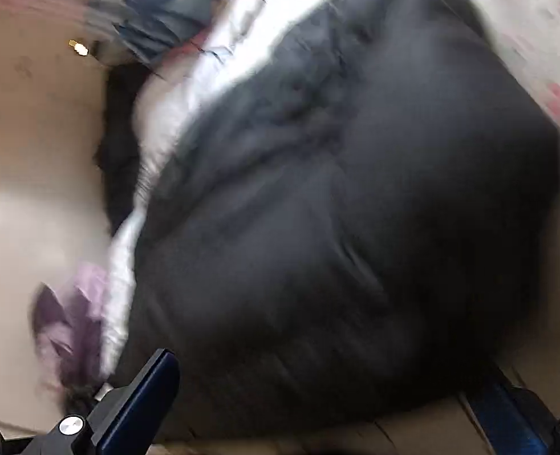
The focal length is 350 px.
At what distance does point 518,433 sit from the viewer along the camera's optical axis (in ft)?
0.201

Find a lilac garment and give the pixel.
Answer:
(69,321)

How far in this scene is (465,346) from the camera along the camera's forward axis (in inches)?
3.97

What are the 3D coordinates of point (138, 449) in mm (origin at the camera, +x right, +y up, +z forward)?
(-42, -60, 79)

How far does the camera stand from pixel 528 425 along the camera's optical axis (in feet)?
0.193

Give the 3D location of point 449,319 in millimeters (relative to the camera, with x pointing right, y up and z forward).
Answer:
(55, -29, 102)

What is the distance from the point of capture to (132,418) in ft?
0.265

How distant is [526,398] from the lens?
68 mm

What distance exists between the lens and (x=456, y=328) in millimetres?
102

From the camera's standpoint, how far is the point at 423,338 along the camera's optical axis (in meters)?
0.104

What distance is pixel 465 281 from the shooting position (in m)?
0.101
